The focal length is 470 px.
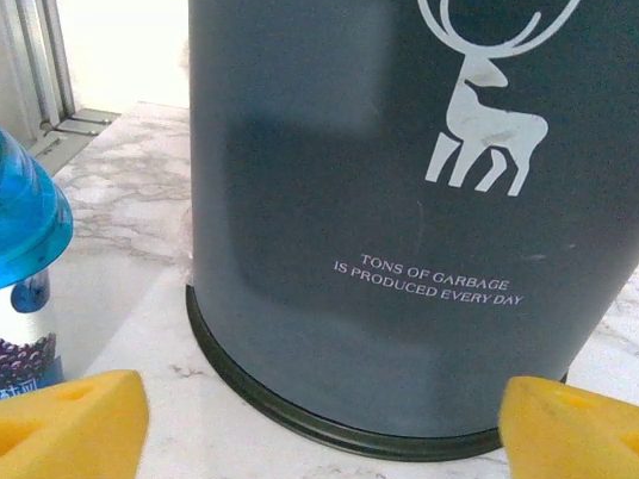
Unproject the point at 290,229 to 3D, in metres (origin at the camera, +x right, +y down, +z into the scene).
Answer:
(-0.010, -0.003, 0.159)

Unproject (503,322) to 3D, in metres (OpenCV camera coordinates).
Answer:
(0.064, 0.029, 0.160)

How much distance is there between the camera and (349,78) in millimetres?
123

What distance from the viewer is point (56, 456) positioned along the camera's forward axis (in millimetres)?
63

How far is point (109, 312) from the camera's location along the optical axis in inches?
9.91

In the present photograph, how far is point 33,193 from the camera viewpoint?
155 millimetres

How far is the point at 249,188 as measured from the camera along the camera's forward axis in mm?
163

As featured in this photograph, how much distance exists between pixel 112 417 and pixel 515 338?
0.14 m

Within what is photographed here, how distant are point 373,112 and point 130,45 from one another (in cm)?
41.8

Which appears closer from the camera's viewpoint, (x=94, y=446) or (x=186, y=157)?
(x=94, y=446)

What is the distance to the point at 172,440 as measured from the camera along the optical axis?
0.20m

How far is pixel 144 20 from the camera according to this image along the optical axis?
443 millimetres

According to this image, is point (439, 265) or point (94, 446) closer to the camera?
point (94, 446)

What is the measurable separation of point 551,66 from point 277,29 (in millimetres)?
70

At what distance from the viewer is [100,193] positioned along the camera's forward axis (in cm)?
34.5

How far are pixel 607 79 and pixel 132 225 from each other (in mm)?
285

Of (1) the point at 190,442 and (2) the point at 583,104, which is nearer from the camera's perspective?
(2) the point at 583,104

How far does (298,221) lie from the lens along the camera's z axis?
155 mm

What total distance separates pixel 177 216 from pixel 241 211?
0.581 feet

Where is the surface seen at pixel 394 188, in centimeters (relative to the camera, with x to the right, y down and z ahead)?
(2.1, -1.4, 13.4)

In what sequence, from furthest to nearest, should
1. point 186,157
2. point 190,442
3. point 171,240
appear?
1. point 186,157
2. point 171,240
3. point 190,442

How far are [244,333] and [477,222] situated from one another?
0.11 meters

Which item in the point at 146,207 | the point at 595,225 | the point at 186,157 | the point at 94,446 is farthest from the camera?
the point at 186,157
